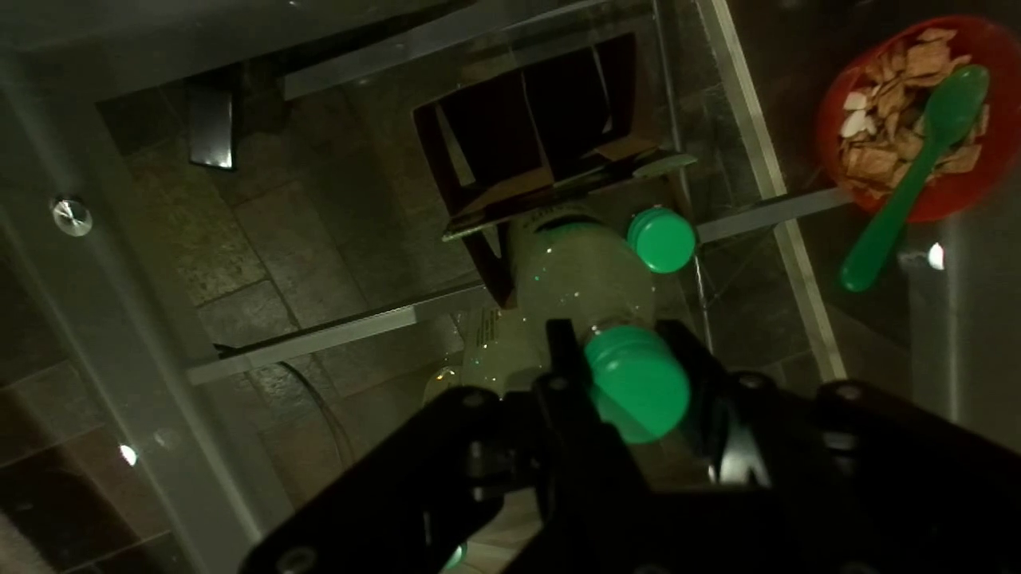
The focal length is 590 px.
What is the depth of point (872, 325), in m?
0.472
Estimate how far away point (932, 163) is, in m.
0.364
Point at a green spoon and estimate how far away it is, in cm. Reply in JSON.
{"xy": [911, 182], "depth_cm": 36.2}
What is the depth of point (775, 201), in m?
0.435
